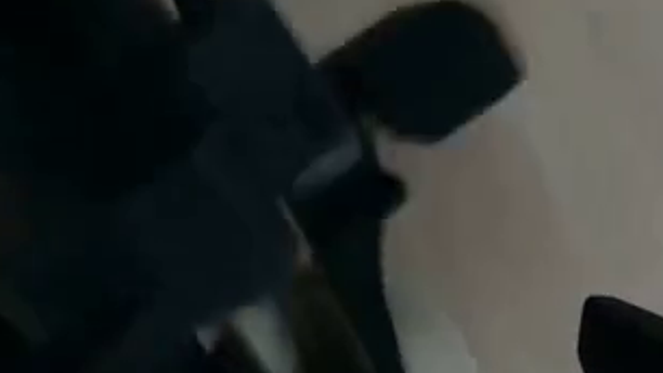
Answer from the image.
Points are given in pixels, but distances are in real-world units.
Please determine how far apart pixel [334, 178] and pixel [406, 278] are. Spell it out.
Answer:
eight centimetres
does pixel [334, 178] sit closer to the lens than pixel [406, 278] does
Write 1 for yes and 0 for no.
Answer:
1
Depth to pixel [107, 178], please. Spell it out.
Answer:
eleven centimetres
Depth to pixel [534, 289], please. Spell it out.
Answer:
twenty-six centimetres
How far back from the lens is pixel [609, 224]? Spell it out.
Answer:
twenty-six centimetres
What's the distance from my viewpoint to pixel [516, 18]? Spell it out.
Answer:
twenty-six centimetres
